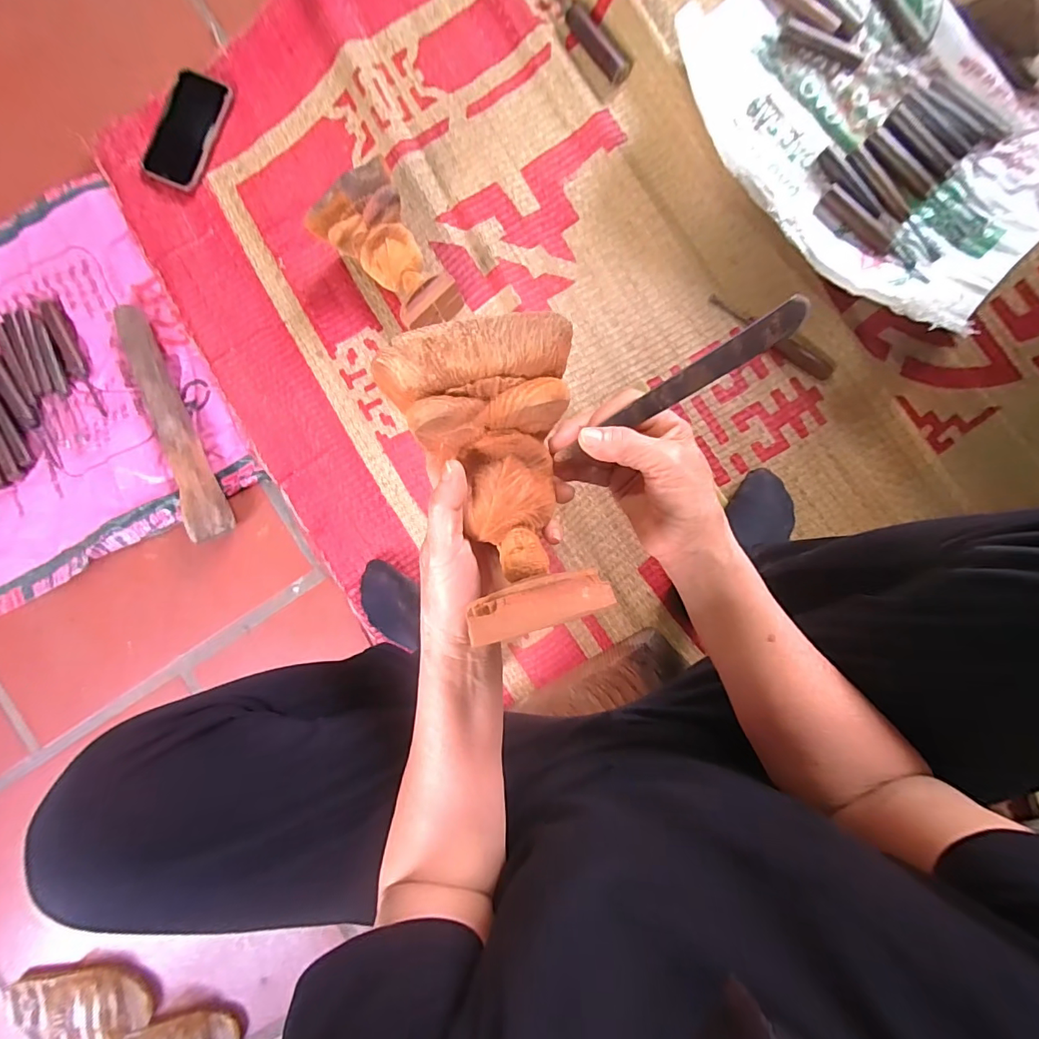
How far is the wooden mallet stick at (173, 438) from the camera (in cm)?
63.7
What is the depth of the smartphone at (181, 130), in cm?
63.2
